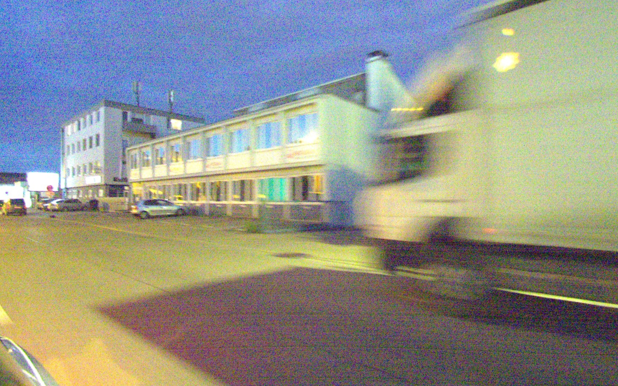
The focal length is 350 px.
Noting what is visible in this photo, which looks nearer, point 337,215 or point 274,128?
point 337,215

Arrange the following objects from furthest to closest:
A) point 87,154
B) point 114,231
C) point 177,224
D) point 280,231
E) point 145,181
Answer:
point 87,154, point 145,181, point 177,224, point 114,231, point 280,231

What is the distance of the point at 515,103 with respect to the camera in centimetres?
609

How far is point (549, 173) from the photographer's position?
3.81 metres

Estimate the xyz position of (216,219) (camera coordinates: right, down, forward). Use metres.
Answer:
(-6.94, 1.93, 26.26)

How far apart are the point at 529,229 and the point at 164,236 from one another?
674 inches

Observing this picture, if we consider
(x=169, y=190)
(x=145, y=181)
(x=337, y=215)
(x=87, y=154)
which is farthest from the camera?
(x=87, y=154)

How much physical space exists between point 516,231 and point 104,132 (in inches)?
1887

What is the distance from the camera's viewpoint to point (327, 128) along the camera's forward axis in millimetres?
18925

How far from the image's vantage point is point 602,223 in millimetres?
3499

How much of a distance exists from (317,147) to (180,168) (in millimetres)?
15476

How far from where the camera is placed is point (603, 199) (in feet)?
11.5

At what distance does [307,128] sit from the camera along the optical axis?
74.3ft

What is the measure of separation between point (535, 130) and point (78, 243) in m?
16.2

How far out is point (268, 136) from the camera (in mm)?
27040

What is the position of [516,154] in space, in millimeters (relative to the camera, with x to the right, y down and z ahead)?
(3606, -657, 6096)

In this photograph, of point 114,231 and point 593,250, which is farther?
point 114,231

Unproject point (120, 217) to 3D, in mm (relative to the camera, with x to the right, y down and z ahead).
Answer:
(-18587, 2315, 34549)

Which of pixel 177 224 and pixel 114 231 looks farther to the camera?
pixel 177 224

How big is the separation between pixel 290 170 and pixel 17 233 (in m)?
15.1

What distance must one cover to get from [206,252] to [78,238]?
8798 mm

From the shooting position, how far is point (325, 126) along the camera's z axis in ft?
62.3

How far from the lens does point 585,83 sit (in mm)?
3604
